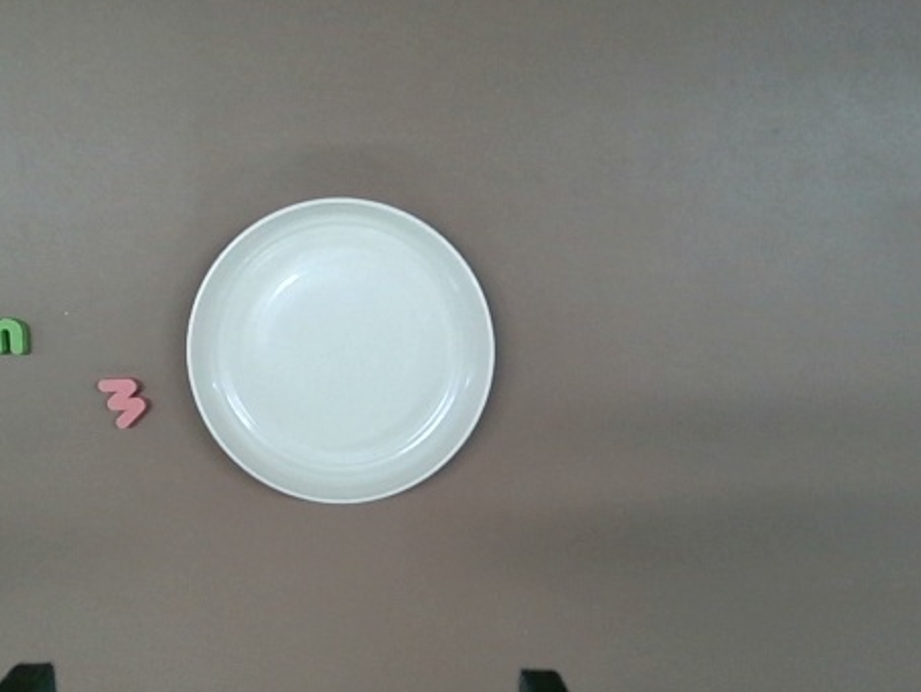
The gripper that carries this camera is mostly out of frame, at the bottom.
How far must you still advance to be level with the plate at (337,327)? 37.0 cm
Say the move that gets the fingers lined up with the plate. right by 0.9 cm, up by 6.6 cm
